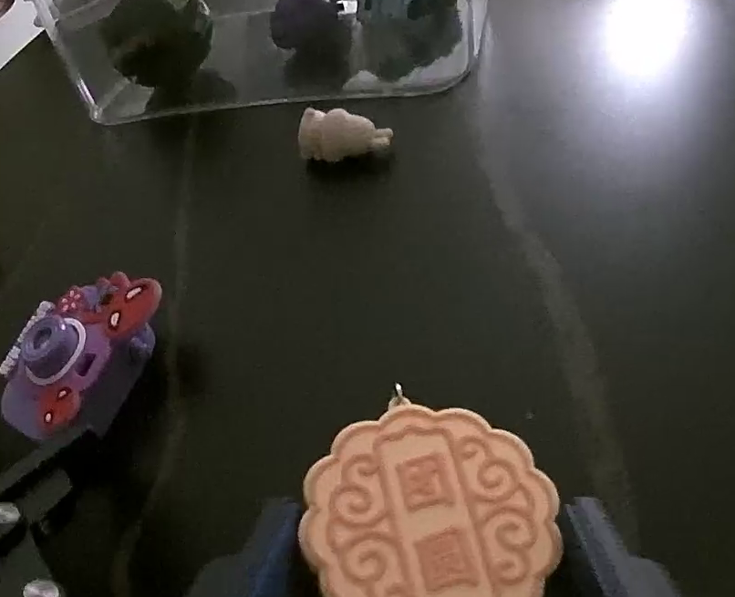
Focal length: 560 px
Of the round tan mooncake charm at (x=429, y=528) and the dark table at (x=675, y=312), which sits deeper in the scene? The dark table.
Of the point at (x=429, y=388) and the point at (x=459, y=591), which sits deeper in the scene? The point at (x=429, y=388).
Of the point at (x=679, y=232) and the point at (x=87, y=155), which sits deeper in the scene? The point at (x=87, y=155).
Of the point at (x=109, y=518) and the point at (x=584, y=175), which sits deeper in the scene? The point at (x=584, y=175).
Can you tell how far the point at (x=440, y=357) is from the camera? 15.6 centimetres.
Calculate the distance from the round tan mooncake charm at (x=429, y=528) to the dark table at (x=675, y=312). 10.2 centimetres.
